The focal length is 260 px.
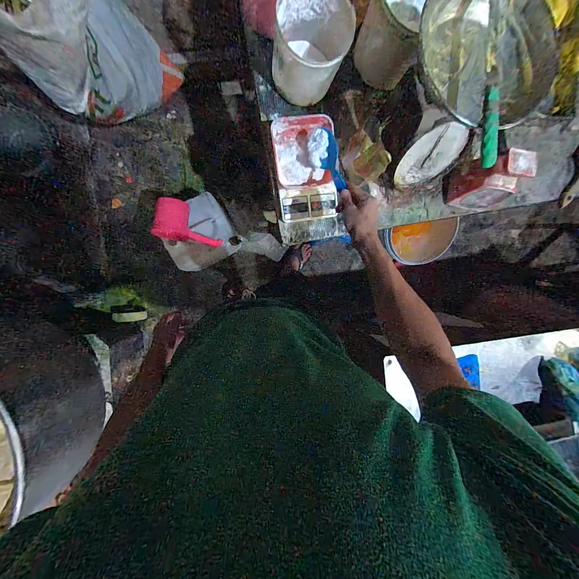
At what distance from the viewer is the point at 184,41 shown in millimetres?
1038

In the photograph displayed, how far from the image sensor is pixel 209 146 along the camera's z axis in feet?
4.255

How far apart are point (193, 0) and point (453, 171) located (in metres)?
1.130

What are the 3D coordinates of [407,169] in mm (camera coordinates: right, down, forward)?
(293, -300, 648)

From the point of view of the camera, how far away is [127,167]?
4.152 ft

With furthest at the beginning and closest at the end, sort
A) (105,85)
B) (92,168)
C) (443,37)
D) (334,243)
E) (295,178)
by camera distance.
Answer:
(92,168), (105,85), (334,243), (295,178), (443,37)

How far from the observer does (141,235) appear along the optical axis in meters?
1.402

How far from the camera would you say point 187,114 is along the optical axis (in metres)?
1.225

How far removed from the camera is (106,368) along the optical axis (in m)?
0.948

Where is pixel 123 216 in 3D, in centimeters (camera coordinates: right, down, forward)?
(-84.5, -37.2, 132.5)

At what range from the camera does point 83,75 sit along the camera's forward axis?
28.02 inches

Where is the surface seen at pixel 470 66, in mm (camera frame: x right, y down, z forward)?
(310, -382, 444)

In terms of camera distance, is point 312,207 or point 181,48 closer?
point 312,207

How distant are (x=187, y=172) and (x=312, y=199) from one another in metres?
0.949

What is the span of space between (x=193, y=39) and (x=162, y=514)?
1514 millimetres

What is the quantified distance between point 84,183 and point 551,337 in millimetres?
1798

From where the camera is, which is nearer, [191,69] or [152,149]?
[191,69]

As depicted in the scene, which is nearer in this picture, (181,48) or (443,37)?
(443,37)

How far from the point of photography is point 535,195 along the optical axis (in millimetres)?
760

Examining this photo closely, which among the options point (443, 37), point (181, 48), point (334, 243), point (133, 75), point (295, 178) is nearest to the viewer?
point (443, 37)

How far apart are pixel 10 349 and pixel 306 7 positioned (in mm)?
1057

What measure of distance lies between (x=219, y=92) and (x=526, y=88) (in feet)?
3.834

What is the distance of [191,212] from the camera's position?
3.284 feet
